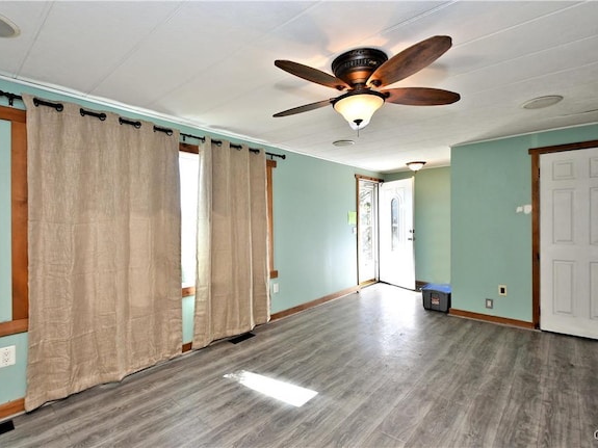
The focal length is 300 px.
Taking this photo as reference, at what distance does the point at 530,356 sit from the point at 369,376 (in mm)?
1683

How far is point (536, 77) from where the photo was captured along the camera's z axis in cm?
215

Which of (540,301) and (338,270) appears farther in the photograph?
(338,270)

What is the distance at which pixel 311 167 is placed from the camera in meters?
4.66

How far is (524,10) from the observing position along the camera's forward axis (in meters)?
1.46

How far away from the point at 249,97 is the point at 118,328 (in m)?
2.18

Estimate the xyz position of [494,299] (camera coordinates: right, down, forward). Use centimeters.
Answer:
(252, 98, 392)

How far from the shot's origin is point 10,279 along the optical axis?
2114 mm

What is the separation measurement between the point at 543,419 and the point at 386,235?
13.5ft

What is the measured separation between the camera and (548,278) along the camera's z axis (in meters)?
3.56

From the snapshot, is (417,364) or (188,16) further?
(417,364)

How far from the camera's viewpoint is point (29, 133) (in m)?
2.13

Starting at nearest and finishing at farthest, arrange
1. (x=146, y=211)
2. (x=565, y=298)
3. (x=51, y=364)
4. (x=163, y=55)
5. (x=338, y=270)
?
1. (x=163, y=55)
2. (x=51, y=364)
3. (x=146, y=211)
4. (x=565, y=298)
5. (x=338, y=270)

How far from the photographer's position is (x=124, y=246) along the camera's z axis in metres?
2.57

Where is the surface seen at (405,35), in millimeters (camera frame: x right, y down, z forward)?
(573, -1016, 1641)

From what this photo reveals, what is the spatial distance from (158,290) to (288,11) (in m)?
2.45

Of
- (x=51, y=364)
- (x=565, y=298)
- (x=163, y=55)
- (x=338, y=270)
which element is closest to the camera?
(x=163, y=55)

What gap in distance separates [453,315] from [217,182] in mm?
3586

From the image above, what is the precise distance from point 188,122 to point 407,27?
2237 millimetres

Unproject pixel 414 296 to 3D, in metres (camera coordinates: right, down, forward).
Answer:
(1.97, 1.24, 5.18)

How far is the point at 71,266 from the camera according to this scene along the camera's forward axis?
7.49ft

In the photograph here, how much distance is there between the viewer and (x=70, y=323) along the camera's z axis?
7.45ft

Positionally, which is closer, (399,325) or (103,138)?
(103,138)
